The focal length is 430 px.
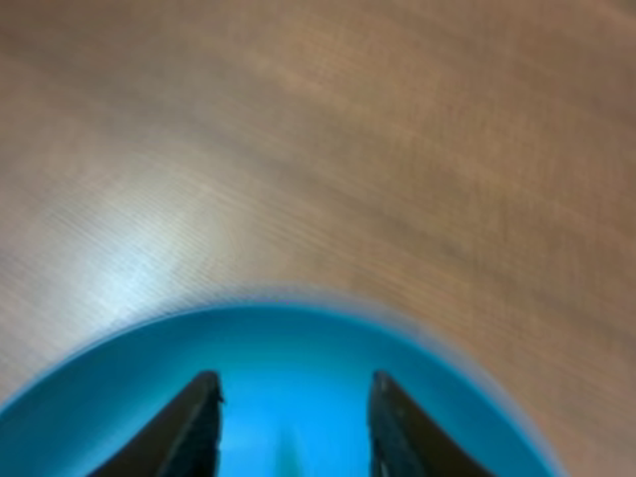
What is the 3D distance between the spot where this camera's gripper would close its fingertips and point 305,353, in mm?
78

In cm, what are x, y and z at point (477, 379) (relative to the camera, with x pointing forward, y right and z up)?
(19.2, 7.0, -6.2)

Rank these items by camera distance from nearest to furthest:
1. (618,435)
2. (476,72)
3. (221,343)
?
1. (221,343)
2. (618,435)
3. (476,72)

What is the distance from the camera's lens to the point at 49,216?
0.630 ft

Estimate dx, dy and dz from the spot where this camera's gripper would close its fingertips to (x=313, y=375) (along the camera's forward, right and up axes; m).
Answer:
(0.077, 0.003, -0.021)

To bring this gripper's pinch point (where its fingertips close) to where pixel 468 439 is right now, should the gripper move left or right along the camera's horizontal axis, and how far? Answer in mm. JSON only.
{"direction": "right", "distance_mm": 62}

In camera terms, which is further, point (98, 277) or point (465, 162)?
point (465, 162)

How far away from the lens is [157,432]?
65 millimetres

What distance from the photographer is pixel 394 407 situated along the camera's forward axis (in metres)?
0.07

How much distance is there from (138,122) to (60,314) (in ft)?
0.34

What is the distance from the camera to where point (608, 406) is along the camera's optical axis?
19.6cm

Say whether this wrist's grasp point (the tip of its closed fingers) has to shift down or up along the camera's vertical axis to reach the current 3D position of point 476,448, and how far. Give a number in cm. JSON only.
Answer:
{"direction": "down", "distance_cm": 4.4}

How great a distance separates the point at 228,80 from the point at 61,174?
0.10 metres

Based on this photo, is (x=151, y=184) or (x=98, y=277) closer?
(x=98, y=277)

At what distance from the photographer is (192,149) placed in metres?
0.22

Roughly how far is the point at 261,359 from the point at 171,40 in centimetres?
18.9

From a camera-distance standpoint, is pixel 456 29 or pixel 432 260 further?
pixel 456 29

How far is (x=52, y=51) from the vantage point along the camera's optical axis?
9.02 inches

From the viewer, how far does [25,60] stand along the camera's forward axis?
0.22 metres

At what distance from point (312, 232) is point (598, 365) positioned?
0.481ft

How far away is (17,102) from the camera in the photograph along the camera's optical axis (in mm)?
213

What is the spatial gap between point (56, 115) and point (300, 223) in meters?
0.14

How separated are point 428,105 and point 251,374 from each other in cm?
17.9

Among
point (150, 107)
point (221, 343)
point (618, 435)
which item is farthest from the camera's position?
point (150, 107)

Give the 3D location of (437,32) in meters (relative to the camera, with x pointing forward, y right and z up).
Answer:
(0.277, 0.076, 0.131)

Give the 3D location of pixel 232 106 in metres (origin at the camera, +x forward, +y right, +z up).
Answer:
(0.231, -0.046, 0.071)

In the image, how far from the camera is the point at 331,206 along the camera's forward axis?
0.22 metres
